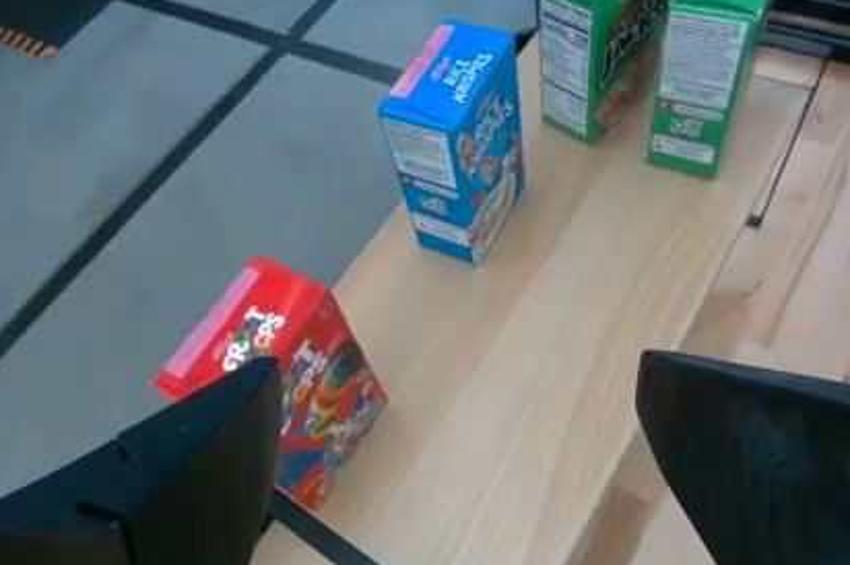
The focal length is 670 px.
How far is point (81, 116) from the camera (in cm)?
223.2
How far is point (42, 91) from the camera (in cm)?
235.5
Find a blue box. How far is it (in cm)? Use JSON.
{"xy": [452, 122], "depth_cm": 31.9}
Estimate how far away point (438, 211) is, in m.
0.38
